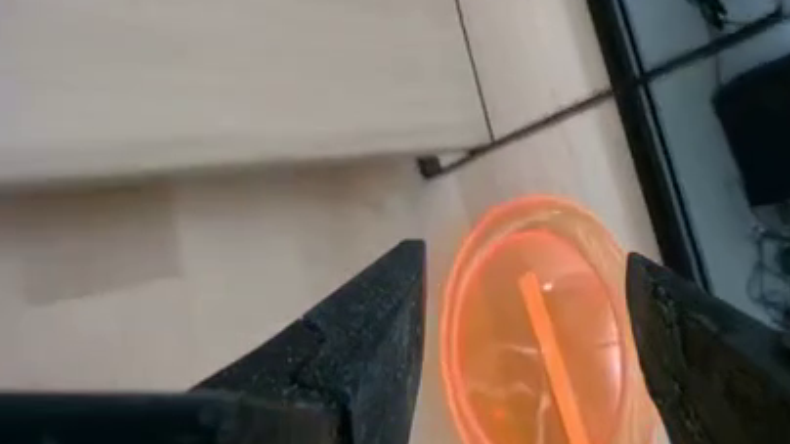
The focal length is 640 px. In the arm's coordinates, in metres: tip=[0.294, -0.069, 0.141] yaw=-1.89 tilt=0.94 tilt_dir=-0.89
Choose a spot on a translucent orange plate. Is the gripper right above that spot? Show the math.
Translucent orange plate: pixel (556, 417)
Where the gripper would land: (230, 336)
Error right in the image ≈ 0.165 m
Error up in the image ≈ -0.028 m
Image right, in the arm's axes = (cos(yaw), sin(yaw)) = (cos(-1.89), sin(-1.89)) = (-0.314, -0.949)
Image up, in the arm's axes = (-sin(yaw), cos(yaw)) = (0.949, -0.314)
Move = error right × image right + error up × image up = 0.165 × (-0.314, -0.949) + (-0.028) × (0.949, -0.314) = (-0.078, -0.148) m
Target = tip + move = (0.294, -0.069) + (-0.078, -0.148) = (0.216, -0.217) m
Length of the move = √((-0.078)² + (-0.148)²) = 0.167 m
Lined up (within 0.02 m)? 0.167 ≥ 0.02, so no
